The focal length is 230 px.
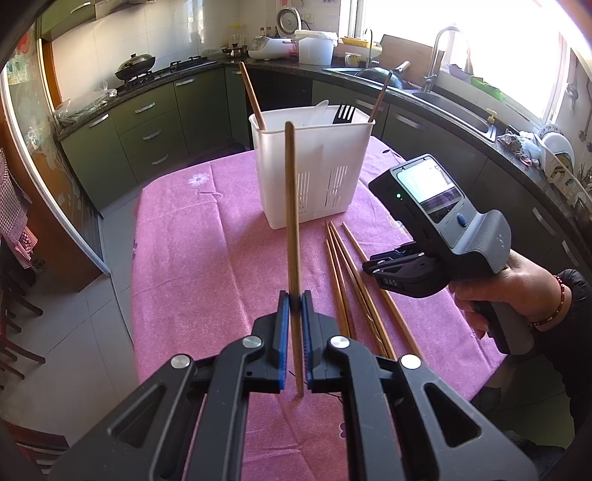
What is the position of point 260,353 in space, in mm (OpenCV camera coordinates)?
(-12, 41, 77)

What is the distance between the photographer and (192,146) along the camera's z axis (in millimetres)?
1562

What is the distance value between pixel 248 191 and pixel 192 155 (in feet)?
5.11

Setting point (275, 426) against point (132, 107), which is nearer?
point (275, 426)

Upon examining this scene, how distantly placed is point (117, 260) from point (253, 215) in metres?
1.30

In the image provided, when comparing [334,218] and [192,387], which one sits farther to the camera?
[334,218]

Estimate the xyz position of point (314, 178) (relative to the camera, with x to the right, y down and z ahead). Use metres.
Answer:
(0.026, -0.081, 0.276)

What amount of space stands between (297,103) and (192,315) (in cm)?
113.1

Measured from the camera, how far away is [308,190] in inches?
11.45

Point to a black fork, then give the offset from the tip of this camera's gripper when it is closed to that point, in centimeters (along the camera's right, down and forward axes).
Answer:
(342,113), offset (6.7, -21.1, 13.8)

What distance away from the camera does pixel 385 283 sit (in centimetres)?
19.3

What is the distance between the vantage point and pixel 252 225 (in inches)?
13.34

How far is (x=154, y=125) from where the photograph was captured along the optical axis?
1207 mm

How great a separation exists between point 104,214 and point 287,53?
176.3 centimetres

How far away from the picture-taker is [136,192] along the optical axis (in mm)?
1445

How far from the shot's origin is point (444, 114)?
1.835 feet

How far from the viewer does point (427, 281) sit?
5.87 inches

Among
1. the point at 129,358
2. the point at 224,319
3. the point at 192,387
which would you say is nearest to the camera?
the point at 192,387
